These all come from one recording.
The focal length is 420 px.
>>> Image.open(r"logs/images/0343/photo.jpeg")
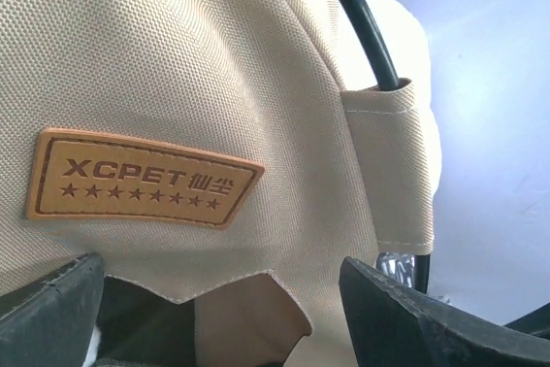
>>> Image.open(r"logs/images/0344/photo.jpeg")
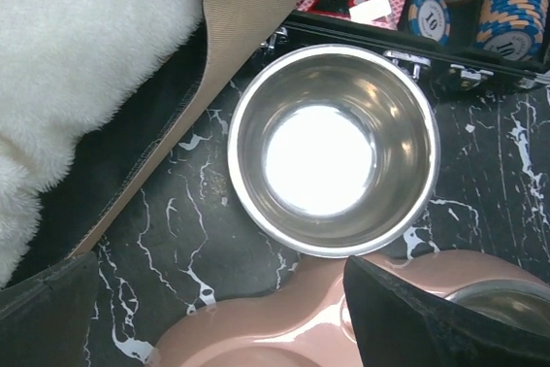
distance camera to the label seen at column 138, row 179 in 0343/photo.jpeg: 129 mm
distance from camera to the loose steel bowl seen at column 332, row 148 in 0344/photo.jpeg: 303 mm
